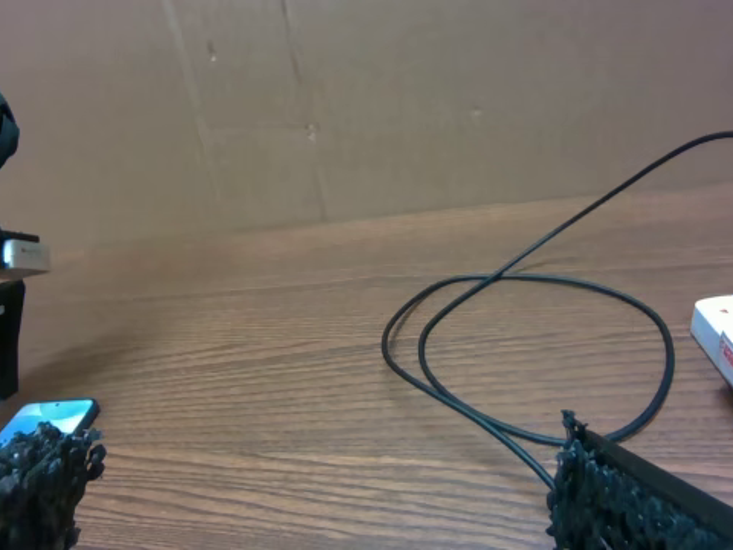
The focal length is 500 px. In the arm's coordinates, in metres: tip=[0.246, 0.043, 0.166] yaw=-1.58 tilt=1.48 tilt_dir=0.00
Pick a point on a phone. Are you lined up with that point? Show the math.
Phone: at (72, 414)
Spot straight below the gripper: below the image
Gap right in the image ≈ -0.236 m
Gap up in the image ≈ 0.217 m
Image right, in the arm's axes = (cos(yaw), sin(yaw)) = (cos(-1.58), sin(-1.58)) = (-0.009, -1.000)
Image up, in the arm's axes = (-sin(yaw), cos(yaw)) = (1.000, -0.009)
Move = gap right · image right + gap up · image up = -0.236 · (-0.009, -1.000) + 0.217 · (1.000, -0.009) = (0.219, 0.234) m
Goal = tip + move = (0.246, 0.043) + (0.219, 0.234) = (0.465, 0.277) m
Length of the move = √(0.219² + 0.234²) = 0.320 m
Lined up (within 0.02 m)? 0.320 ≥ 0.02, so no
